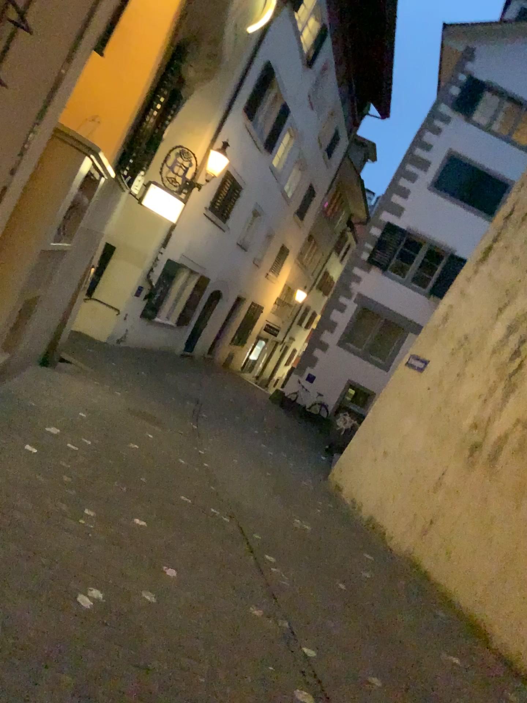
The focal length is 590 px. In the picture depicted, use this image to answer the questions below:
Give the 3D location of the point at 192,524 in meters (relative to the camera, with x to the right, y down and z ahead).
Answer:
(-0.56, 1.42, 4.61)

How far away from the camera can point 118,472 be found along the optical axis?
192 inches

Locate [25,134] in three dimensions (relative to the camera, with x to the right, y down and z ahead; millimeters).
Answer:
(-1040, -914, 2562)

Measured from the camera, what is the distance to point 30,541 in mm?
2924

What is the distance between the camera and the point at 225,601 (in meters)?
3.47

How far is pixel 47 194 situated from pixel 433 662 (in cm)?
433

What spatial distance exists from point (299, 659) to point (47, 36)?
3.26 meters

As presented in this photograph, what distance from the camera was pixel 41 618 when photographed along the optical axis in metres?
2.32

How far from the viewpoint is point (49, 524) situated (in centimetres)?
324

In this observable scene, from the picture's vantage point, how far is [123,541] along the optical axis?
11.7ft

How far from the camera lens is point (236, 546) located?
4.66m

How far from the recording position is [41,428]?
4910 millimetres

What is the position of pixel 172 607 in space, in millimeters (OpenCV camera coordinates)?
(-467, 1364, 3045)

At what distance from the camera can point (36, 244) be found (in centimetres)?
453
